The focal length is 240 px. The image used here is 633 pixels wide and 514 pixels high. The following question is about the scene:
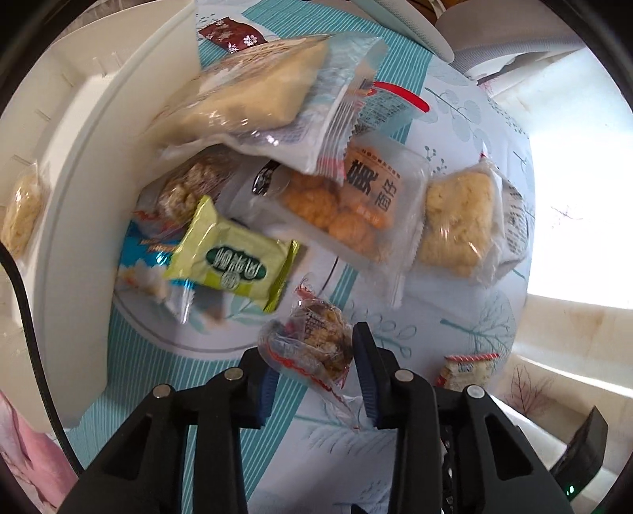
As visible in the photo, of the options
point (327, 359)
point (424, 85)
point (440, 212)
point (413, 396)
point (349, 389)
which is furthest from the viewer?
point (424, 85)

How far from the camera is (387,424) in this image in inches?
2.59

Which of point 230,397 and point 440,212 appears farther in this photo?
point 440,212

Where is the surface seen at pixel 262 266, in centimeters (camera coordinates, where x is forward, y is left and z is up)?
(13.4, 3.0, 0.1)

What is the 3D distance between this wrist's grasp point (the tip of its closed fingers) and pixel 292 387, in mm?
53

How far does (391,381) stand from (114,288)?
0.584 ft

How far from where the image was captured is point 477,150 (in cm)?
18.8

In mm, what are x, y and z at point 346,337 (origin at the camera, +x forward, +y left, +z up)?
(118, -16, -34)

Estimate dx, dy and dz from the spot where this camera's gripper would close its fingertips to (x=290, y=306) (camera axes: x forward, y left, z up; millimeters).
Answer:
(20, 15, 11)

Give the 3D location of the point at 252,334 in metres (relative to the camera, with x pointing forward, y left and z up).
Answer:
(0.148, 0.040, -0.042)

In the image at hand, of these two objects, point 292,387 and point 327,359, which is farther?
point 292,387

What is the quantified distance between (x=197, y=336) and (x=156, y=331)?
31 mm

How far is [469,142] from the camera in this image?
18.7 centimetres

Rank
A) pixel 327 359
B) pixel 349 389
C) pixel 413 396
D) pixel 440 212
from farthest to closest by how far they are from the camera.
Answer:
1. pixel 349 389
2. pixel 440 212
3. pixel 327 359
4. pixel 413 396

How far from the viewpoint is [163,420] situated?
0.171 ft

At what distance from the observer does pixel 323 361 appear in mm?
107

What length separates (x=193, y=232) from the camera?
4.39 inches

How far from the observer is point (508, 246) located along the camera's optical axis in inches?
4.89

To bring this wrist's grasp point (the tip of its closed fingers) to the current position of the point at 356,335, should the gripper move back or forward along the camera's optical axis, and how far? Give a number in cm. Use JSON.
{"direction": "back", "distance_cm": 2.0}

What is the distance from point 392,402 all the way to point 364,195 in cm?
9.6

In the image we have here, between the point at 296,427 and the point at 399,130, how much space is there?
24.7cm

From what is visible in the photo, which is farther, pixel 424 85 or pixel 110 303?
pixel 424 85

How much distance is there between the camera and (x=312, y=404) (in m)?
0.154

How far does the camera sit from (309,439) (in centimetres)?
15.3

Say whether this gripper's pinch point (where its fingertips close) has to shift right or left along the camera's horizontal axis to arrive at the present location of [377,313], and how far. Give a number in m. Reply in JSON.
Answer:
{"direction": "right", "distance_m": 0.043}

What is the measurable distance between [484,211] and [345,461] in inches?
8.51

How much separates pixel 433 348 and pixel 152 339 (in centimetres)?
21.1
